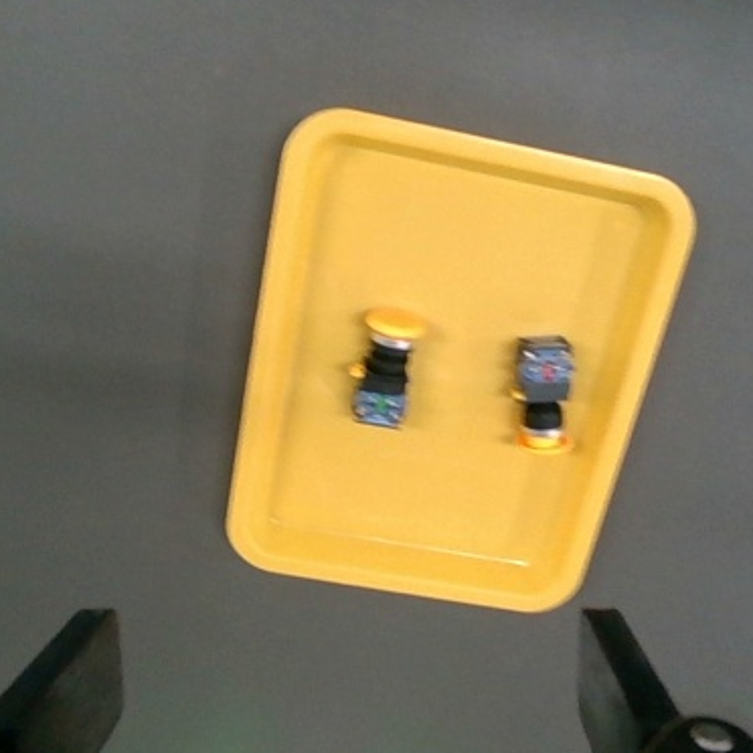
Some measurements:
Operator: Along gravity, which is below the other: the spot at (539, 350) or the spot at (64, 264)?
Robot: The spot at (64, 264).
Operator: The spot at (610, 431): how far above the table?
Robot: 2.7 centimeters.
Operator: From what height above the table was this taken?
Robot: 52.8 centimeters.
